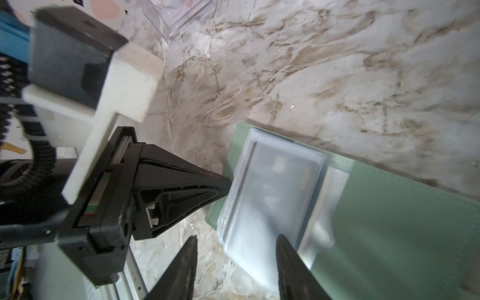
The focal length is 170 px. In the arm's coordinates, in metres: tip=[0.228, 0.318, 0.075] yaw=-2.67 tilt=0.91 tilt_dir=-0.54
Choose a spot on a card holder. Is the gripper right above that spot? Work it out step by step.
Card holder: pixel (389, 220)
Going straight down, the gripper lands at: (265, 231)
Error right in the image ≈ 0.074 m
Error up in the image ≈ 0.011 m
Image right, in the arm's axes = (cos(yaw), sin(yaw)) = (cos(-2.67), sin(-2.67)) = (-0.891, -0.454)
Image up, in the arm's axes = (-sin(yaw), cos(yaw)) = (0.454, -0.891)
Move = error right × image right + error up × image up = 0.074 × (-0.891, -0.454) + 0.011 × (0.454, -0.891) = (-0.061, -0.043) m
Goal = tip + move = (0.228, 0.318) + (-0.061, -0.043) = (0.167, 0.275) m
Distance to move = √((-0.061)² + (-0.043)²) = 0.075 m
Lined up (within 0.02 m)? 0.075 ≥ 0.02, so no
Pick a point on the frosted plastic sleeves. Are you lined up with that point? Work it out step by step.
Frosted plastic sleeves: pixel (272, 202)
Going straight down, the gripper lands at: (265, 231)
Error right in the image ≈ 0.008 m
Error up in the image ≈ 0.020 m
Image right, in the arm's axes = (cos(yaw), sin(yaw)) = (cos(-2.67), sin(-2.67)) = (-0.891, -0.454)
Image up, in the arm's axes = (-sin(yaw), cos(yaw)) = (0.454, -0.891)
Move = error right × image right + error up × image up = 0.008 × (-0.891, -0.454) + 0.020 × (0.454, -0.891) = (0.002, -0.021) m
Goal = tip + move = (0.228, 0.318) + (0.002, -0.021) = (0.230, 0.297) m
Distance to move = √(0.002² + (-0.021)²) = 0.021 m
Lined up (within 0.02 m)? 0.021 ≥ 0.02, so no
